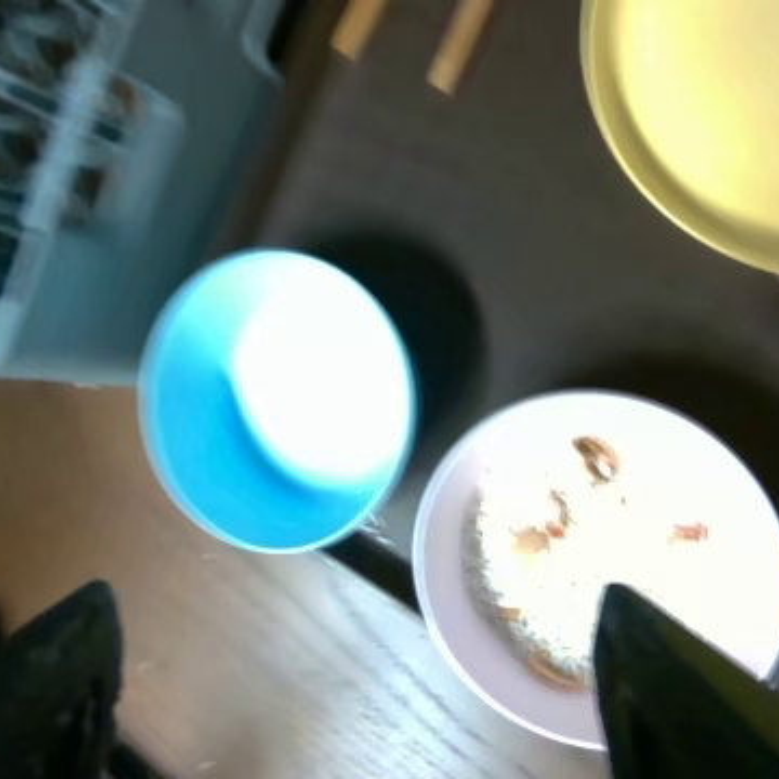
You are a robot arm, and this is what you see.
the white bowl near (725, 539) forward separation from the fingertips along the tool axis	5.4 in
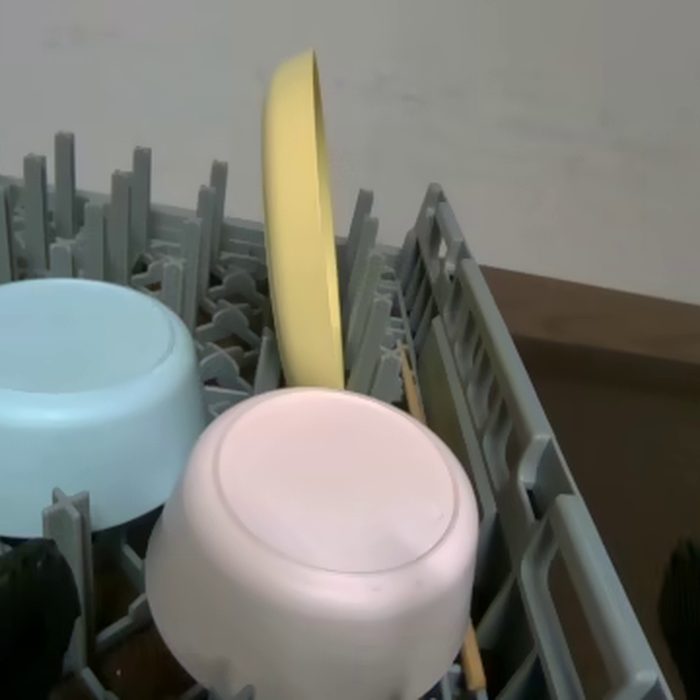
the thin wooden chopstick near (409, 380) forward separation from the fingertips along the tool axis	11.0 in
